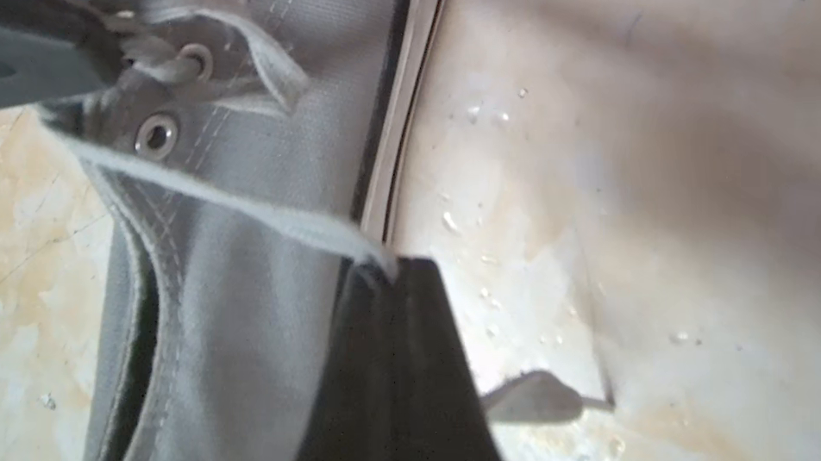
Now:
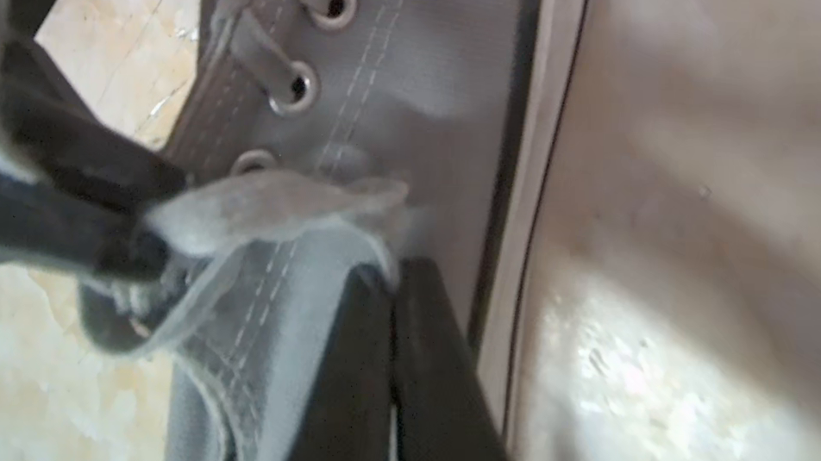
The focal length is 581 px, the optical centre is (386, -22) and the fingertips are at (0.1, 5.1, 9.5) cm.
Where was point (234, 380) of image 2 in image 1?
[163, 233]
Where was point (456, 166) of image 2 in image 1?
[353, 63]
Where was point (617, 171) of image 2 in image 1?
[466, 82]
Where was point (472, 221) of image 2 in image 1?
[364, 104]
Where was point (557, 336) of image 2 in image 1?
[422, 203]
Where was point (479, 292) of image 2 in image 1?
[366, 159]
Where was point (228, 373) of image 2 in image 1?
[160, 226]
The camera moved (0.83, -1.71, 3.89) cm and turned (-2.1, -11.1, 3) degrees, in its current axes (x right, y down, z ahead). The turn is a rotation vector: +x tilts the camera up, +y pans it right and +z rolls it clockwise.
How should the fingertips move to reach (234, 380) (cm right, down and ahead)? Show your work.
Match in image 1: (163, 233)
Lens distortion: small
Corrected for the turn = (163, 233) rotated by (2.1, 11.1, -3) degrees = (299, 204)
Disparity in y = 204 − 380 = -176 px
Pixels from centre = 204 − (-22) = 226 px
Depth = (focal length × move down − pixels from centre × move ahead) / disparity = (581 × (-1.71) − 226 × 3.89) / (-176) = (-993.51 − 879.14) / (-176) = -1872.65 / (-176) = 10.6 cm
Right of the camera ≈ -2.8 cm
Down from the camera ≈ 6.9 cm
From the fingertips = (right, down, depth) − fingertips = (-2.8, 6.9, 10.6) − (0.1, 5.1, 9.5) = (-2.9, 1.8, 1.1) cm
Between the fingers? no
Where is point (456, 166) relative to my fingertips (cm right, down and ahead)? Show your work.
Match in image 1: (353, 63)
Lens distortion: small
Corrected for the turn = (353, 63) rotated by (2.1, 11.1, -3) degrees = (470, 41)
Disparity in y = 41 − 166 = -125 px
Pixels from centre = 41 − (-22) = 63 px
Depth = (focal length × move down − pixels from centre × move ahead) / disparity = (581 × (-1.71) − 63 × 3.89) / (-125) = (-993.51 − 245.07) / (-125) = -1238.58 / (-125) = 9.9 cm
Right of the camera ≈ 1.2 cm
Down from the camera ≈ 3.0 cm
From the fingertips = (right, down, depth) − fingertips = (1.2, 3.0, 9.9) − (0.1, 5.1, 9.5) = (1.1, -2.1, 0.4) cm
Between the fingers? maybe
